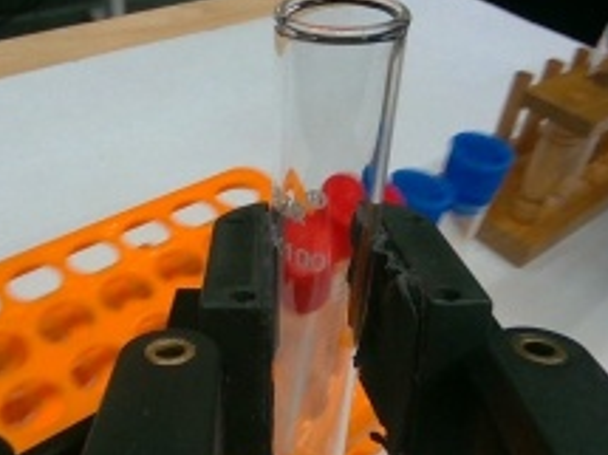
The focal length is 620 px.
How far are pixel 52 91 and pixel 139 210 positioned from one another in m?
0.199

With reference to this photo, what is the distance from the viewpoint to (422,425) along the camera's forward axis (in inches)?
2.78

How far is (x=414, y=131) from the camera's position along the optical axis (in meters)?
0.413

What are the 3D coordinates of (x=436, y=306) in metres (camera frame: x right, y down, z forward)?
(0.014, 0.009, 0.067)

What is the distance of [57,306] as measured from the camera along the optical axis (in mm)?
198

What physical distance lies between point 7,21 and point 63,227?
6.000 ft

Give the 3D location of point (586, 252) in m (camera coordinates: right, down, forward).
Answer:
(0.151, 0.014, 0.340)

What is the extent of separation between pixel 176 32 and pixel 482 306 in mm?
509

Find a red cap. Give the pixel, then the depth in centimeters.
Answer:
[309,267], 8.0 centimeters

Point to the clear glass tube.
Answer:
(337, 151)

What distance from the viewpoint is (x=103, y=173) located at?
33.1 centimetres

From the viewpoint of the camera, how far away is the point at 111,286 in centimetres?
20.9

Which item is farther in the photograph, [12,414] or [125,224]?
[125,224]

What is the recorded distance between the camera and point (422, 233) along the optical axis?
3.31 inches

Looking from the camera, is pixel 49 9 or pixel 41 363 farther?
pixel 49 9

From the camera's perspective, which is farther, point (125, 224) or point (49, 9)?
point (49, 9)

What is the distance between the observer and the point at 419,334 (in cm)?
6.9

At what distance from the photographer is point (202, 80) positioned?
428 mm

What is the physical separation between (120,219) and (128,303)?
0.041 metres
